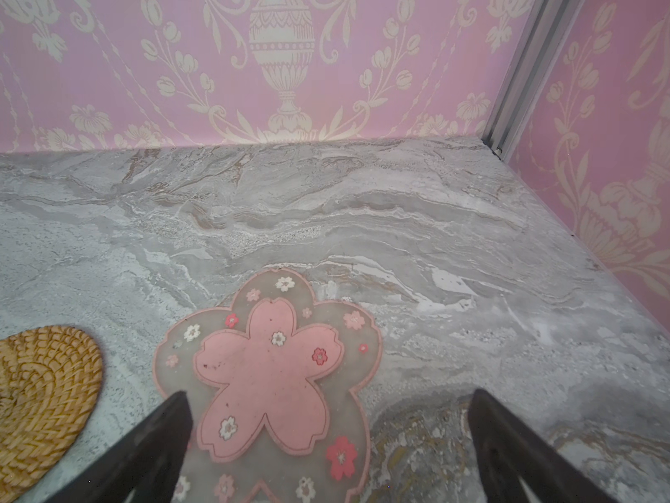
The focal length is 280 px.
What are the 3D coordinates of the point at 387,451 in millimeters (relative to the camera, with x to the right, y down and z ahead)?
(29, 104, 160)

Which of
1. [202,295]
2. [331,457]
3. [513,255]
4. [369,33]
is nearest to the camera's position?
[331,457]

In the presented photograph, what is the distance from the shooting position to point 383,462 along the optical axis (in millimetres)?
157

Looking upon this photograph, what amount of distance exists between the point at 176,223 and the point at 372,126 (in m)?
0.305

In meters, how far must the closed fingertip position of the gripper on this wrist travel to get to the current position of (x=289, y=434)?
0.087

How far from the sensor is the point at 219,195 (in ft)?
1.026

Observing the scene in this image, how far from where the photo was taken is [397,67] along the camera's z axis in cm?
38.0

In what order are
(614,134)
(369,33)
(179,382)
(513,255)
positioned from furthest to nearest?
(369,33) → (614,134) → (513,255) → (179,382)

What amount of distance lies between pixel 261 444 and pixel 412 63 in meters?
0.429

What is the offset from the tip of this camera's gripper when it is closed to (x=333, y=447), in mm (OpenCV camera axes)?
(3, 54, 65)

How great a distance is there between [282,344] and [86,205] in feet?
0.902

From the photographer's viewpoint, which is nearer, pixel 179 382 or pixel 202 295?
pixel 179 382

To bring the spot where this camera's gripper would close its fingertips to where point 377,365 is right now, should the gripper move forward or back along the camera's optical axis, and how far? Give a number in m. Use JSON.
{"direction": "forward", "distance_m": 0.096}

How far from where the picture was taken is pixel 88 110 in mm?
374

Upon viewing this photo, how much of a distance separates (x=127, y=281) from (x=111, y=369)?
2.83 inches

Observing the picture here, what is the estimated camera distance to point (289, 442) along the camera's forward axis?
0.527ft

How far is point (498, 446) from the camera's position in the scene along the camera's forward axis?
0.076m

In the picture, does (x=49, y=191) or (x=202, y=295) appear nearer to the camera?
(x=202, y=295)

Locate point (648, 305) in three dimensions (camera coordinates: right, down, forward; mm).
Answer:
(301, 49, 282)

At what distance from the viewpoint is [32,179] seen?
1.067 ft

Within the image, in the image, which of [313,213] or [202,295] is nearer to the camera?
[202,295]

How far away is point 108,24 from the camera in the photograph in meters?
0.316

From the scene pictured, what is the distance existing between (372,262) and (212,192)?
0.199 meters

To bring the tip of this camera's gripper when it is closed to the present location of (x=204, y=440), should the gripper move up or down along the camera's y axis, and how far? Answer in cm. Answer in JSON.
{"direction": "down", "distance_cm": 5.2}

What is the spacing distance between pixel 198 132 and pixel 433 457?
447 millimetres

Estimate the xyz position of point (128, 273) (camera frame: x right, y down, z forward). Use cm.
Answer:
(-17.6, 1.7, 23.7)

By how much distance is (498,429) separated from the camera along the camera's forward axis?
0.247ft
